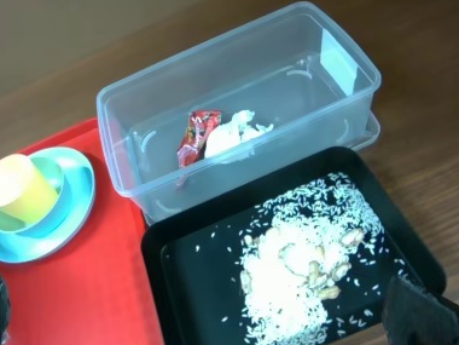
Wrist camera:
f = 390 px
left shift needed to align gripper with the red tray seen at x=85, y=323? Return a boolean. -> True
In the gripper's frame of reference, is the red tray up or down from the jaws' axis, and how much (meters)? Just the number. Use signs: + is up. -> -0.300
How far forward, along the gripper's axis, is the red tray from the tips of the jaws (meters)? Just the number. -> 0.253
